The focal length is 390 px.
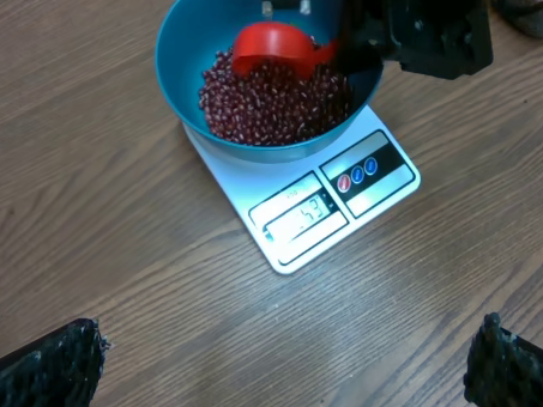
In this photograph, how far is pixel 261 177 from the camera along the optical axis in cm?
33.7

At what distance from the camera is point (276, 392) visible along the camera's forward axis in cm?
30.3

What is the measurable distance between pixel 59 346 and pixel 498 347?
93 mm

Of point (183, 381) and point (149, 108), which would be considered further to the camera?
point (149, 108)

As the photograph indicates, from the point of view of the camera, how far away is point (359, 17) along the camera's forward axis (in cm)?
21.2

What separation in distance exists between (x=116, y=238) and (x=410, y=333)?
0.264 metres

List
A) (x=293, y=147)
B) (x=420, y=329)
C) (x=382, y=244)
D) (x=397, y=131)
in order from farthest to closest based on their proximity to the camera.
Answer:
1. (x=397, y=131)
2. (x=382, y=244)
3. (x=420, y=329)
4. (x=293, y=147)

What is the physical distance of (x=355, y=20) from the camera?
0.214m

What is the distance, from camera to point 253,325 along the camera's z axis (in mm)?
321

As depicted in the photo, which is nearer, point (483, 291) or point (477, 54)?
point (477, 54)

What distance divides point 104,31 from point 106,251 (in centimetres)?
24.4

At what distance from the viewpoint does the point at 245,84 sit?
33.0cm

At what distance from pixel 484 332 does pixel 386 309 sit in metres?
0.239

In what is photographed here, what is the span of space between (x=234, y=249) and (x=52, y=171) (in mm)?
192

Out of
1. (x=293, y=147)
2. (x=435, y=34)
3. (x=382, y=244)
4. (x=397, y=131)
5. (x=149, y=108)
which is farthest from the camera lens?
(x=149, y=108)

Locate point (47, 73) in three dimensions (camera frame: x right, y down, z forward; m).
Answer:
(-0.233, -0.136, 0.415)

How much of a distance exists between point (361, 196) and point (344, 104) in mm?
79

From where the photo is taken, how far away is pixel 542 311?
30.8 centimetres

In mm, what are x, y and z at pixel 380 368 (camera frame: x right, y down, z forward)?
(87, 131, 303)

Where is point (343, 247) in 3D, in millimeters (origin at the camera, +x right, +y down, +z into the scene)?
(63, 38, 335)

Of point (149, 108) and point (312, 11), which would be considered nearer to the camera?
point (312, 11)

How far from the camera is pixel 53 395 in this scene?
0.081 metres

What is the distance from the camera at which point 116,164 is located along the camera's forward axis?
0.375m
